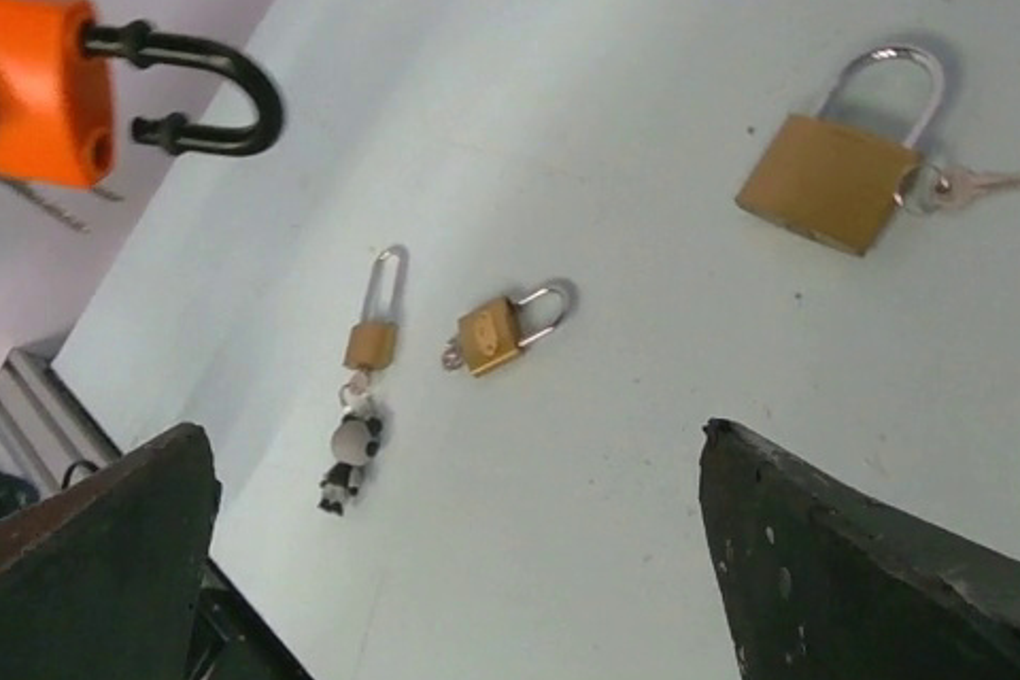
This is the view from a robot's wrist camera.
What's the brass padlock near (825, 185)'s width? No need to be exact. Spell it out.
Five centimetres
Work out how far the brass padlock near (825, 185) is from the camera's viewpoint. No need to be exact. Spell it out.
Forty-one centimetres
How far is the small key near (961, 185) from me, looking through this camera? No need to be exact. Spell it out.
Thirty-nine centimetres
